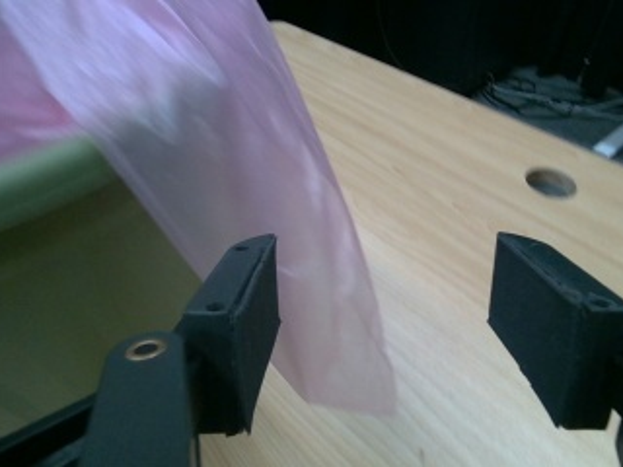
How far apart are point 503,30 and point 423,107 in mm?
1501

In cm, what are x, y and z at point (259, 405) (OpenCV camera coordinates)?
(-3.1, 10.5, 26.0)

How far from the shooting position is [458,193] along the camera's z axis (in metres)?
0.39

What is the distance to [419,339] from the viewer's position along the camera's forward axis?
11.22 inches

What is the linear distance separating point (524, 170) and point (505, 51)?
1.69 m

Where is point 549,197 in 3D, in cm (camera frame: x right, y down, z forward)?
(22.9, -3.5, 38.5)

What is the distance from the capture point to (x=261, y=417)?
0.26 metres

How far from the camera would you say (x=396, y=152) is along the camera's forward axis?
0.45m

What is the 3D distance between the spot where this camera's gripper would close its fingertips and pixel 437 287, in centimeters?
22.1

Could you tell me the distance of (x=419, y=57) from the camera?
1631mm

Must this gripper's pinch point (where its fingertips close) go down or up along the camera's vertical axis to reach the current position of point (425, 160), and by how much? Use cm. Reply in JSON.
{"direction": "up", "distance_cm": 8.3}

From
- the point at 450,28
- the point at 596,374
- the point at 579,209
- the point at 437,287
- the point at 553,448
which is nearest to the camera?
the point at 596,374

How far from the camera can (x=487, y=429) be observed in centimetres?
24.1

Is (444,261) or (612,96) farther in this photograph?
(612,96)

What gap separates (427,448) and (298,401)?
3.14 inches

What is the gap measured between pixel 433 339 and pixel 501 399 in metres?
0.06

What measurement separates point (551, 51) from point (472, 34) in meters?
0.65

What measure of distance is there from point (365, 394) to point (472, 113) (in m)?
0.38

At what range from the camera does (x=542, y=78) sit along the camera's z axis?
194.1 centimetres

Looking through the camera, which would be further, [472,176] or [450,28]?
[450,28]

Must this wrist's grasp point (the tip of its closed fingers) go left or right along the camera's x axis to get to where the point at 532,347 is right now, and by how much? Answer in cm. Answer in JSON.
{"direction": "right", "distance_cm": 2.5}

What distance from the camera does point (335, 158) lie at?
0.44m

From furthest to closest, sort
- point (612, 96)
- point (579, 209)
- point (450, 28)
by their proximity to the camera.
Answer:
point (612, 96) > point (450, 28) > point (579, 209)

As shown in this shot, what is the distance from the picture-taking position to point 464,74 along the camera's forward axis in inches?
64.74

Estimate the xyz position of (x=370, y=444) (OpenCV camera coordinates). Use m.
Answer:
(0.034, 0.121, 0.239)

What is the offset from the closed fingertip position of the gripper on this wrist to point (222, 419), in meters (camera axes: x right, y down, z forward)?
(-0.034, 0.025, -0.037)
